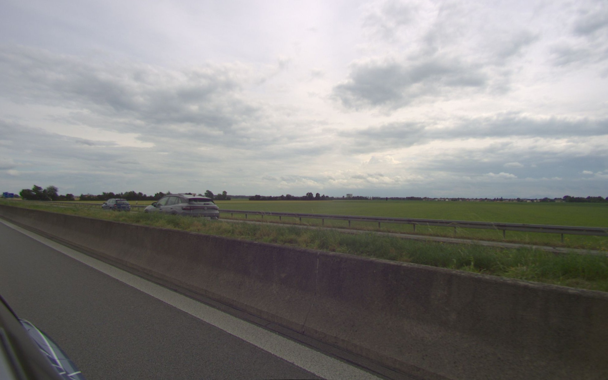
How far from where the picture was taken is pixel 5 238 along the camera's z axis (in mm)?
11235

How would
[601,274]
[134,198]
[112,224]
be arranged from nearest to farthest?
[601,274], [112,224], [134,198]

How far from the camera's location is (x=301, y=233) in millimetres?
15308

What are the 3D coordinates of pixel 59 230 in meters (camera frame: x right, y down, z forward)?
(-8.50, 1.43, 11.20)

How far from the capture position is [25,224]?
15466mm

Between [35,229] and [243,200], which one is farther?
[35,229]

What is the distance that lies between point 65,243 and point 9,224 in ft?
37.0

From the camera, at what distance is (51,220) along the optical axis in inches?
482

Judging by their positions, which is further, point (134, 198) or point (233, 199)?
point (134, 198)

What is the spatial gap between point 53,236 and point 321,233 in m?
10.6

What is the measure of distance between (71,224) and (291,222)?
880 cm

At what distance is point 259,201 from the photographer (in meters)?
11.7

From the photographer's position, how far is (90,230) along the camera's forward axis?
8.88m

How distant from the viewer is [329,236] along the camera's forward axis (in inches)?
545

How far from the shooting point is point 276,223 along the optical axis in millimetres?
5849

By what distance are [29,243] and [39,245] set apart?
100cm

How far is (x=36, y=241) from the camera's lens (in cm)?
1035

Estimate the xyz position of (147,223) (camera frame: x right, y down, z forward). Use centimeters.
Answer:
(-362, 80, 753)

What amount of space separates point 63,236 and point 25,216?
29.3ft

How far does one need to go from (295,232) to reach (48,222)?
33.5 ft

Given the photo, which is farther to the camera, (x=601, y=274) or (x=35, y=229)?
(x=35, y=229)

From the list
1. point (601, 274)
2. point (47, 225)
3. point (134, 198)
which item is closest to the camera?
point (601, 274)

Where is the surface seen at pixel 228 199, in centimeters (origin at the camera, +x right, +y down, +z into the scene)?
(-252, 36, 1118)
